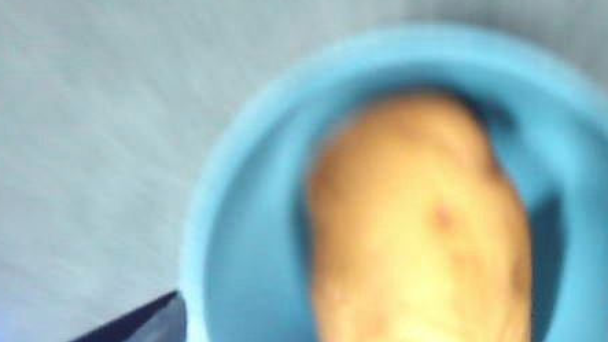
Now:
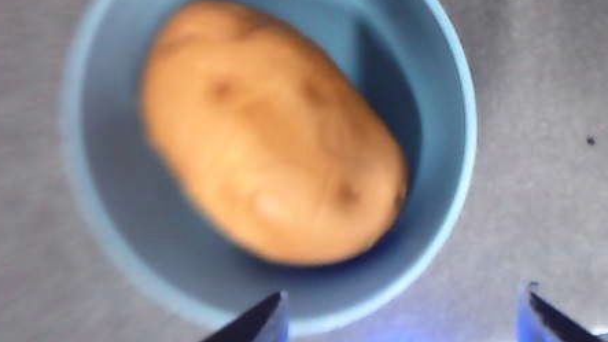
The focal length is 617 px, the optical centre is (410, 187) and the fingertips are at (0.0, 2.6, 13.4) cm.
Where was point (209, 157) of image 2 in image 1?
[387, 278]
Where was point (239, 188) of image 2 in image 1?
[394, 328]
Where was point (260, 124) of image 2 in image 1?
[462, 281]
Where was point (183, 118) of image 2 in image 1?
[385, 219]
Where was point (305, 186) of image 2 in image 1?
out of view
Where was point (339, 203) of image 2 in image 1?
out of view
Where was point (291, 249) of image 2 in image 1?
out of view
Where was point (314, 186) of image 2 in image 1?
out of view
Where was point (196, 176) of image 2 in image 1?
[352, 285]
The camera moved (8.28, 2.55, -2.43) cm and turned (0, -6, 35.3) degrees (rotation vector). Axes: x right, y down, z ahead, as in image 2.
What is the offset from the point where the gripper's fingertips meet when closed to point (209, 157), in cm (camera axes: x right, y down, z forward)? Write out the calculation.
Same point in image 1: (387, 278)
Lens distortion: small
Without the rotation = (387, 278) rotated by (0, 6, -35.3) degrees = (505, 256)
Disparity in x = 505 − 209 = 296 px
Pixels from centre = 505 − 410 = 95 px
Depth = (focal length × move right − pixels from centre × move ahead) / disparity = (617 × 8.28 − 95 × (-2.43)) / 296 = (5108.76 − (-230.85)) / 296 = 5339.61 / 296 = 18.0 cm
Right of the camera = (x − centre x) × depth / focal length = (209 − 410) × 18.0 / 617 = -5.9 cm
Down from the camera = (y − centre y) × depth / focal length = (157 − 187) × 18.0 / 617 = -0.9 cm
Offset = (right, down, depth) − fingertips = (-5.9, -0.9, 18.0) − (0.0, 2.6, 13.4) = (-5.9, -3.5, 4.6) cm
Between the fingers? no
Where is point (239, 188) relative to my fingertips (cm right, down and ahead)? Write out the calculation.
Same point in image 1: (394, 328)
Lens distortion: small
Without the rotation = (394, 328) rotated by (0, 6, -35.3) degrees = (540, 293)
Disparity in x = 540 − 239 = 301 px
Pixels from centre = 540 − 410 = 130 px
Depth = (focal length × move right − pixels from centre × move ahead) / disparity = (617 × 8.28 − 130 × (-2.43)) / 301 = (5108.76 − (-315.9)) / 301 = 5424.66 / 301 = 18.0 cm
Right of the camera = (x − centre x) × depth / focal length = (239 − 410) × 18.0 / 617 = -5.0 cm
Down from the camera = (y − centre y) × depth / focal length = (188 − 187) × 18.0 / 617 = 0.0 cm
Offset = (right, down, depth) − fingertips = (-5.0, 0.0, 18.0) − (0.0, 2.6, 13.4) = (-5.0, -2.6, 4.6) cm
Between the fingers? no
